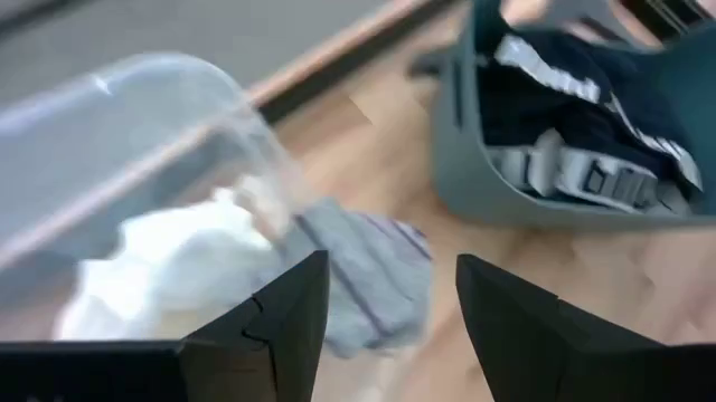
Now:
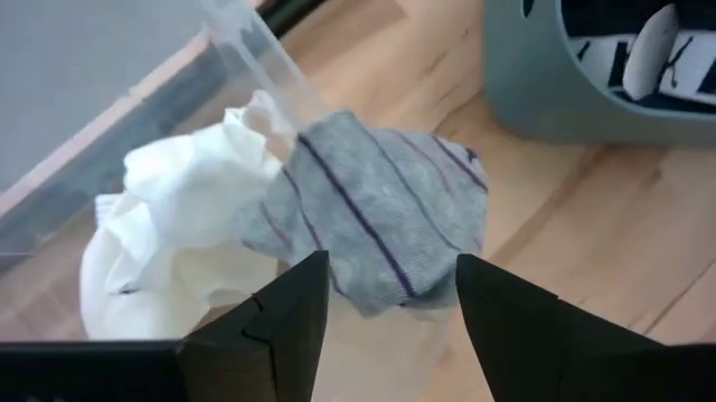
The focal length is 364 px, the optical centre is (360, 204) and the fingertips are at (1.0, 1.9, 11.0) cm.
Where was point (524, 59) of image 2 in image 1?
[458, 161]
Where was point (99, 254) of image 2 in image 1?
[75, 315]
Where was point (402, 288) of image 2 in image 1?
[373, 329]
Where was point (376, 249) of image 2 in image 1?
[351, 300]
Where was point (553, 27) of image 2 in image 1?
[474, 140]
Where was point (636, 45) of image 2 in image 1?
[536, 155]
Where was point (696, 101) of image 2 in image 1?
[582, 198]
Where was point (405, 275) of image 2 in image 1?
[376, 318]
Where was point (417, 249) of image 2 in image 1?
[384, 299]
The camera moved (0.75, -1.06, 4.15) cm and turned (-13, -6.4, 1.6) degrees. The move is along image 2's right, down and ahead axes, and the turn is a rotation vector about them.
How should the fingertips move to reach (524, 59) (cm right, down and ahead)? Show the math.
Match in image 1: (458, 161)
Lens distortion: small, but the shift is too small to rely on once the turn is undone
Estimated depth ≈ 20.1 cm
Right of the camera = (x − centre x) × depth / focal length = (524 − 360) × 20.1 / 364 = 9.1 cm
Down from the camera = (y − centre y) × depth / focal length = (59 − 204) × 20.1 / 364 = -8.0 cm
Offset = (right, down, depth) − fingertips = (9.1, -8.0, 20.1) − (1.0, 1.9, 11.0) = (8.1, -9.9, 9.1) cm
If I closed now, would that point be between the fingertips? no
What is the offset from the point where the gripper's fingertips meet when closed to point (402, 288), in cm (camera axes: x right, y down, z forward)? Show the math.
Match in image 1: (373, 329)
Lens distortion: small
With the camera's turn undone = (373, 329) rotated by (13, 6.4, -1.6) degrees = (415, 242)
Parallax in y = 242 − 288 = -46 px
Pixels from centre = 242 − 204 = 38 px
Depth = (focal length × move down − pixels from centre × move ahead) / parallax = (364 × (-1.06) − 38 × 4.15) / (-46) = (-385.84 − 157.7) / (-46) = -543.54 / (-46) = 11.8 cm
Right of the camera = (x − centre x) × depth / focal length = (402 − 360) × 11.8 / 364 = 1.4 cm
Down from the camera = (y − centre y) × depth / focal length = (288 − 204) × 11.8 / 364 = 2.7 cm
Offset = (right, down, depth) − fingertips = (1.4, 2.7, 11.8) − (1.0, 1.9, 11.0) = (0.4, 0.8, 0.8) cm
If I closed now, would that point be between the fingertips? maybe
